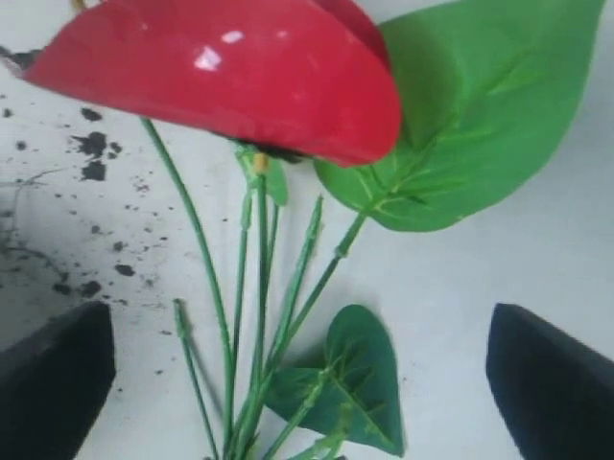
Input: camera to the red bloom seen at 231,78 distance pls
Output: 106 mm from the camera.
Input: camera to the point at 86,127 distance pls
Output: 203 mm from the camera.
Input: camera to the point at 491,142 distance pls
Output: 135 mm from the camera.
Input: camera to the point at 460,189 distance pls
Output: 157 mm from the camera.
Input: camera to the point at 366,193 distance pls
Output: 159 mm from the camera.
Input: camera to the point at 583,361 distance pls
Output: 83 mm from the camera.
